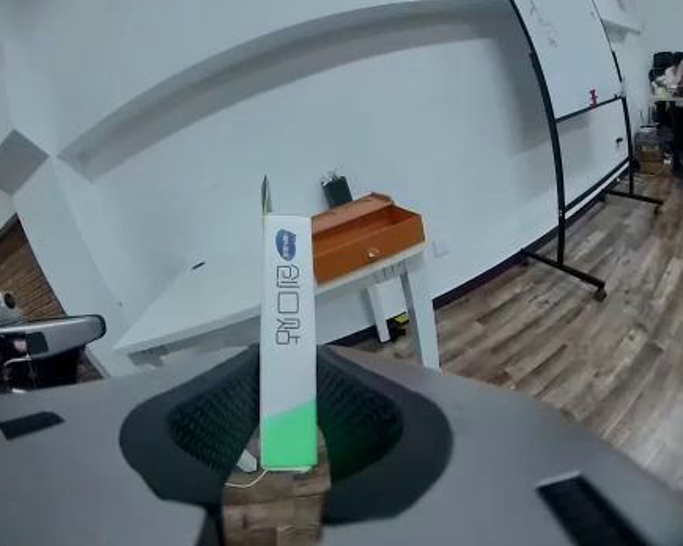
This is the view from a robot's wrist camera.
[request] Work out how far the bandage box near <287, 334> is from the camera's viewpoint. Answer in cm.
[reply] approximately 10.0 cm
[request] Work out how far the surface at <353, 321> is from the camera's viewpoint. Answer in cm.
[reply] approximately 141.7 cm
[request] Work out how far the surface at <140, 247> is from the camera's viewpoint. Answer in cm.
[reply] approximately 90.2 cm
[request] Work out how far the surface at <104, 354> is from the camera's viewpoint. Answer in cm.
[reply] approximately 88.1 cm
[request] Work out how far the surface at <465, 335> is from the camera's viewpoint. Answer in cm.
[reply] approximately 128.1 cm
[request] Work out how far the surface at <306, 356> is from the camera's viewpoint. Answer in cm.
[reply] approximately 10.1 cm
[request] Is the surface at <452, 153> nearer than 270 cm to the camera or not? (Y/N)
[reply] Y
